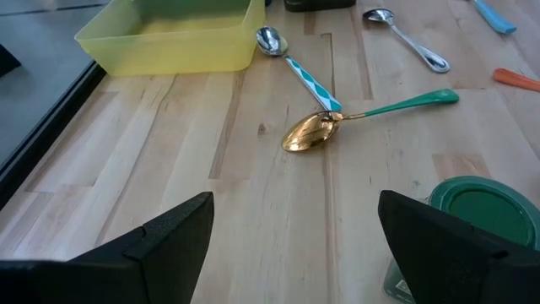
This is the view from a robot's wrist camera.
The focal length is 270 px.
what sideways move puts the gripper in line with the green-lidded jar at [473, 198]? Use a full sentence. In the left-right direction, the green-lidded jar at [473, 198] is displaced from the claw by 8.0 centimeters right.
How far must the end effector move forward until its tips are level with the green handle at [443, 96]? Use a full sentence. Moving straight along its axis, the tool tip reaches the level of the green handle at [443, 96] after 19.8 centimeters.
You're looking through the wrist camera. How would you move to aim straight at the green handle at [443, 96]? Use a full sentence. The end effector points straight at the green handle at [443, 96] after shifting 17.2 centimeters right and 1.5 centimeters up.
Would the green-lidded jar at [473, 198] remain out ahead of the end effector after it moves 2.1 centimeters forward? no
